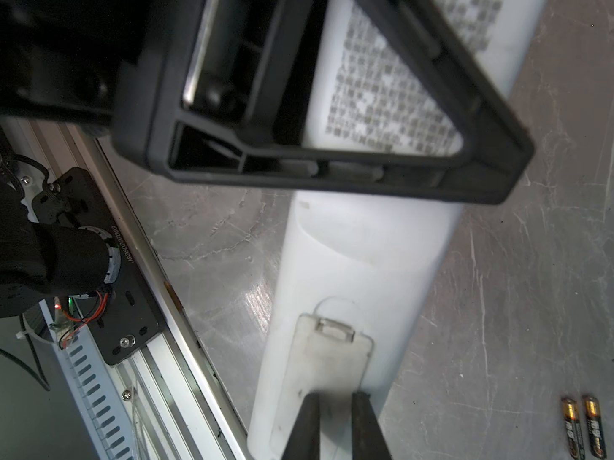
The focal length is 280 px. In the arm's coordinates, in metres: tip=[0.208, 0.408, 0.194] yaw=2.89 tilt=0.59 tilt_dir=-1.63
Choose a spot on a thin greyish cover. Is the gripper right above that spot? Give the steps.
Thin greyish cover: pixel (326, 364)
Going straight down, the gripper lands at: (338, 407)
Offset right in the image ≈ -0.003 m
Offset up in the image ≈ 0.015 m
Image right, in the arm's axes = (cos(yaw), sin(yaw)) = (cos(2.89), sin(2.89)) = (-0.969, 0.249)
Image up, in the arm's axes = (-sin(yaw), cos(yaw)) = (-0.249, -0.969)
Move = offset right · image right + offset up · image up = -0.003 · (-0.969, 0.249) + 0.015 · (-0.249, -0.969) = (-0.001, -0.015) m
Goal = tip + move = (0.208, 0.408) + (-0.001, -0.015) = (0.207, 0.393) m
Length of the move = √((-0.001)² + (-0.015)²) = 0.015 m
Lined up (within 0.02 m)? 0.015 < 0.02, so yes
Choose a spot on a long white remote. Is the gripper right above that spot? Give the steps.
Long white remote: pixel (366, 262)
Going straight down, the gripper lands at: (338, 407)
Offset right in the image ≈ 0.010 m
Offset up in the image ≈ 0.044 m
Image right, in the arm's axes = (cos(yaw), sin(yaw)) = (cos(2.89), sin(2.89)) = (-0.969, 0.249)
Image up, in the arm's axes = (-sin(yaw), cos(yaw)) = (-0.249, -0.969)
Move = offset right · image right + offset up · image up = 0.010 · (-0.969, 0.249) + 0.044 · (-0.249, -0.969) = (-0.021, -0.040) m
Goal = tip + move = (0.208, 0.408) + (-0.021, -0.040) = (0.187, 0.368) m
Length of the move = √((-0.021)² + (-0.040)²) = 0.045 m
Lined up (within 0.02 m)? 0.045 ≥ 0.02, so no
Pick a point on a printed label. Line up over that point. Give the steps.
Printed label: pixel (383, 87)
Going straight down, the gripper lands at: (338, 407)
Offset right in the image ≈ 0.016 m
Offset up in the image ≈ 0.084 m
Image right, in the arm's axes = (cos(yaw), sin(yaw)) = (cos(2.89), sin(2.89)) = (-0.969, 0.249)
Image up, in the arm's axes = (-sin(yaw), cos(yaw)) = (-0.249, -0.969)
Move = offset right · image right + offset up · image up = 0.016 · (-0.969, 0.249) + 0.084 · (-0.249, -0.969) = (-0.036, -0.077) m
Goal = tip + move = (0.208, 0.408) + (-0.036, -0.077) = (0.172, 0.331) m
Length of the move = √((-0.036)² + (-0.077)²) = 0.085 m
Lined up already (within 0.02 m)? 0.085 ≥ 0.02, so no
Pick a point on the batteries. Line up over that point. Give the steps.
Batteries: pixel (572, 428)
Going straight down, the gripper lands at: (338, 407)
Offset right in the image ≈ 0.175 m
Offset up in the image ≈ -0.078 m
Image right, in the arm's axes = (cos(yaw), sin(yaw)) = (cos(2.89), sin(2.89)) = (-0.969, 0.249)
Image up, in the arm's axes = (-sin(yaw), cos(yaw)) = (-0.249, -0.969)
Move = offset right · image right + offset up · image up = 0.175 · (-0.969, 0.249) + (-0.078) · (-0.249, -0.969) = (-0.150, 0.119) m
Goal = tip + move = (0.208, 0.408) + (-0.150, 0.119) = (0.058, 0.527) m
Length of the move = √((-0.150)² + 0.119²) = 0.191 m
Lined up already (within 0.02 m)? 0.191 ≥ 0.02, so no
